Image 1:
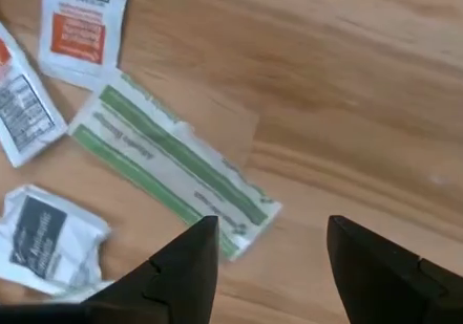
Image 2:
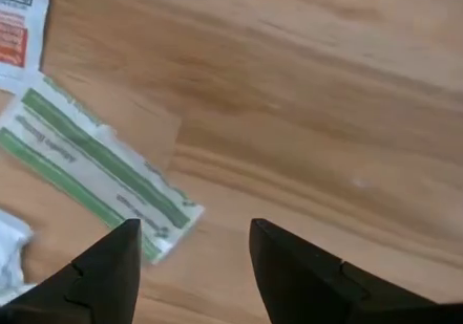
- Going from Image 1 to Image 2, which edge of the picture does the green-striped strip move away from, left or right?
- right
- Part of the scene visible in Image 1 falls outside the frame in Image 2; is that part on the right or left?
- left
